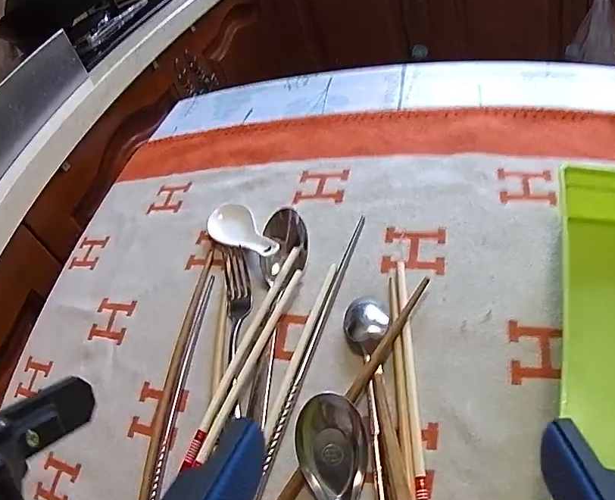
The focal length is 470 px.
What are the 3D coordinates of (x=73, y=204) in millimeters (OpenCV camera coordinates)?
(-312, -66, 554)

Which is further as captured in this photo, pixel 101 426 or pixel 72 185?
pixel 72 185

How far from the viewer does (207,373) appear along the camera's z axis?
31.8 centimetres

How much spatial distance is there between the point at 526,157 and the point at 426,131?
99 millimetres

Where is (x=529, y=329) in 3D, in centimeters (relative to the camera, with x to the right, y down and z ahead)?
(13.6, 4.8, 25.9)

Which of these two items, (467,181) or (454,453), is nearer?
(454,453)

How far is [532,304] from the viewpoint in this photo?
0.269 m

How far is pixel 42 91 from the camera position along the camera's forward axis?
0.527 meters

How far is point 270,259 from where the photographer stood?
34.5 cm

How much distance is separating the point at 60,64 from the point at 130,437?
51.2 cm

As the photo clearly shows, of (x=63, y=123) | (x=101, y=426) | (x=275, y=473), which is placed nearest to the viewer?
(x=275, y=473)

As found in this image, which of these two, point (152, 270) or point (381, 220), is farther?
point (152, 270)

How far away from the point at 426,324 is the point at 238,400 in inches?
5.24

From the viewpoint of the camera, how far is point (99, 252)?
1.508 ft

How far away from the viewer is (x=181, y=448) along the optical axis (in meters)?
0.285

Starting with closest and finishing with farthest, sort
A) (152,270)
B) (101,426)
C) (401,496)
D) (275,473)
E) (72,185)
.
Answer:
(401,496), (275,473), (101,426), (152,270), (72,185)

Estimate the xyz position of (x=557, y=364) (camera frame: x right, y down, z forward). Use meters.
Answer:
(0.146, 0.067, 0.238)

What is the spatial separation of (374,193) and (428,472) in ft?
0.751

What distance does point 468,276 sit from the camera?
299 mm

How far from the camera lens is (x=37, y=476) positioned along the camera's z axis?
1.006 ft

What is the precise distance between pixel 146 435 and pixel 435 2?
3.295 feet

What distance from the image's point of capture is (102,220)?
49.9 cm

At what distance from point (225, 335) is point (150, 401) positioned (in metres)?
0.076
